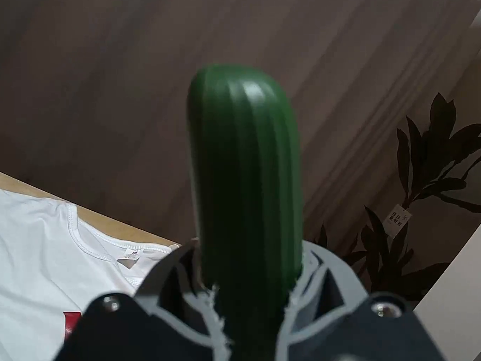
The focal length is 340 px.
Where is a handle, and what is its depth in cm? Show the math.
Location: (245, 231)
Endpoints: (199, 244), (302, 235)
Span in pixels = √((302 - 199)² + (244 - 235)²) = 103 px
Actual span ≈ 2.8 cm
Depth = focal length × actual span / span in pixels = 340 × 2.8 / 103 = 9.2 cm
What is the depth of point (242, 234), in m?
0.09
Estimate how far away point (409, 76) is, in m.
1.52
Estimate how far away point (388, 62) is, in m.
1.42
